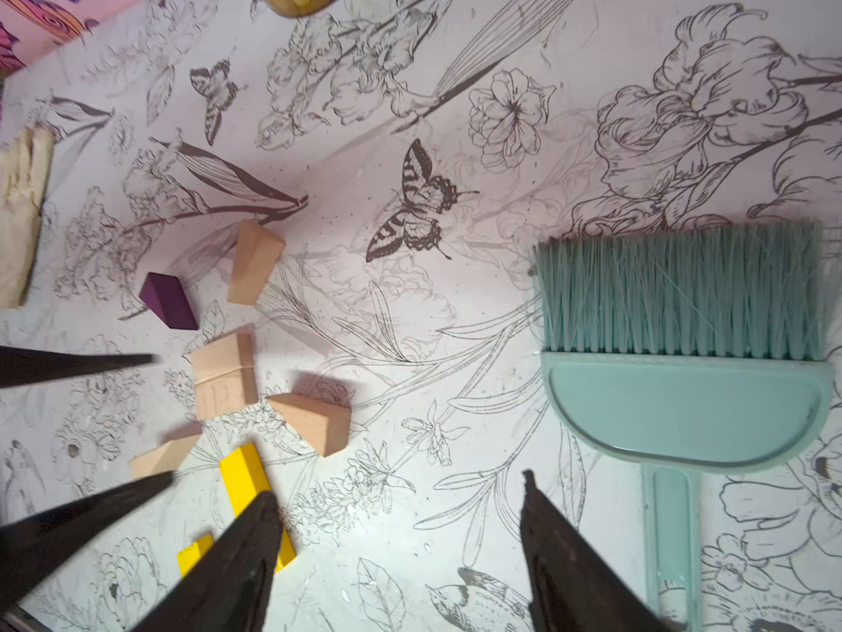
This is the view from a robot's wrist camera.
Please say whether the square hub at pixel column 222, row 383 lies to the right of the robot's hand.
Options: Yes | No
No

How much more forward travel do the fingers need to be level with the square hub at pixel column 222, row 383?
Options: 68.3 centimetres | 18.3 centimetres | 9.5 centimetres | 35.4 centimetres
18.3 centimetres

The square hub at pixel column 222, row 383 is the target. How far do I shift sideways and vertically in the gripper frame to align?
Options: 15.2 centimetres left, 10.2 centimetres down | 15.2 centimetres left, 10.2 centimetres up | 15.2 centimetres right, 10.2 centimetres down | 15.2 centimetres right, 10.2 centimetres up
15.2 centimetres left, 10.2 centimetres down

